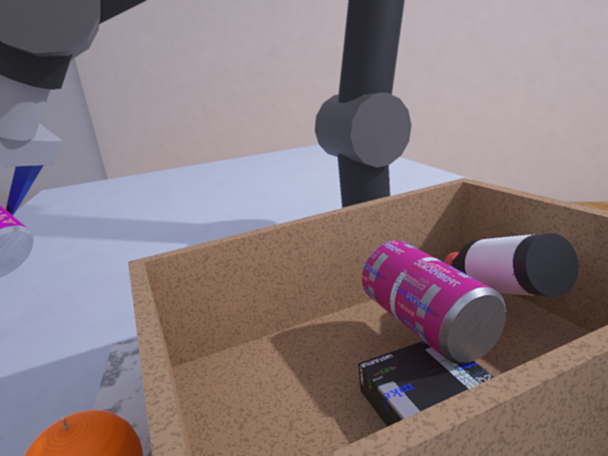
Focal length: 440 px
camera-to-can at x=435, y=301 distance	0.337 m
camera range to the spot at x=178, y=370	0.434 m
the bottle at x=520, y=264 depth value	0.356 m
distance from camera to the spot at x=321, y=294	0.488 m
distance from camera to the spot at x=39, y=131	0.486 m
estimated 3D distance, the bottle at x=520, y=264 to the can at x=435, y=301	0.083 m
foreground pick, the spot at x=589, y=352 vs the spot at x=222, y=330	the spot at x=589, y=352
